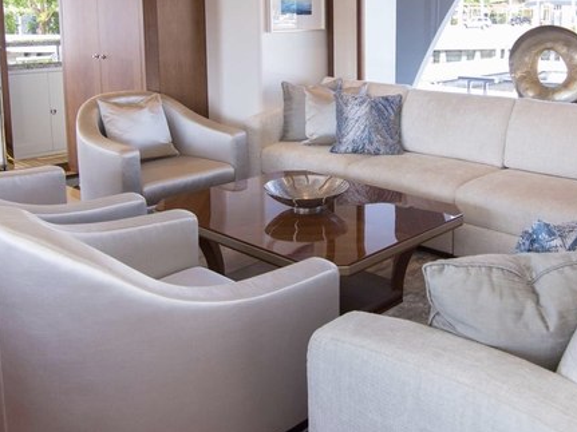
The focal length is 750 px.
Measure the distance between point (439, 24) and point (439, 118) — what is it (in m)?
3.18

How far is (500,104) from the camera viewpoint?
4.50 metres

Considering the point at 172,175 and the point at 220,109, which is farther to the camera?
the point at 220,109

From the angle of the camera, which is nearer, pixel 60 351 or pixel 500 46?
pixel 60 351

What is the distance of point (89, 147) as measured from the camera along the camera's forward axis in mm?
4712

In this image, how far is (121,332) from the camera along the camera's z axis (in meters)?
1.90

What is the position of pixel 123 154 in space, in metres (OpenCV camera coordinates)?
(-0.95, -0.36, 4.49)

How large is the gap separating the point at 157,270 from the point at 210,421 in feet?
2.79

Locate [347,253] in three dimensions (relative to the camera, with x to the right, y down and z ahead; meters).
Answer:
(0.24, 0.15, 2.98)

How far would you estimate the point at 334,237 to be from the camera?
125 inches

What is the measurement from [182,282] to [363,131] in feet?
7.75

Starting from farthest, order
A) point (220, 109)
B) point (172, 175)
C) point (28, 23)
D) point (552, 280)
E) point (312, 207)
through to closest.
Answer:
1. point (28, 23)
2. point (220, 109)
3. point (172, 175)
4. point (312, 207)
5. point (552, 280)

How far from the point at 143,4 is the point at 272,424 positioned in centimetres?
404

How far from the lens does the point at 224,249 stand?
4516mm

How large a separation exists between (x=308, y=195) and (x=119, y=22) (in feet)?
9.37

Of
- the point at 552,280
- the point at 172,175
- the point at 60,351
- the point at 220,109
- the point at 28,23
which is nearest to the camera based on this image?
the point at 552,280

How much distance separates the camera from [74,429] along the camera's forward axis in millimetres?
2005

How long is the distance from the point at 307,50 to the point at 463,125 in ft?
5.91

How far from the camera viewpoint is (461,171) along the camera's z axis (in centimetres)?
427

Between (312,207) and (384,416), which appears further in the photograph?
(312,207)

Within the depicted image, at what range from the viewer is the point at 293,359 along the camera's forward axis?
7.24 feet

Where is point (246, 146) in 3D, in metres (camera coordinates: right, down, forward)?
(-0.27, -0.47, 5.10)

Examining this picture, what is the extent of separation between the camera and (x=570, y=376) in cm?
145
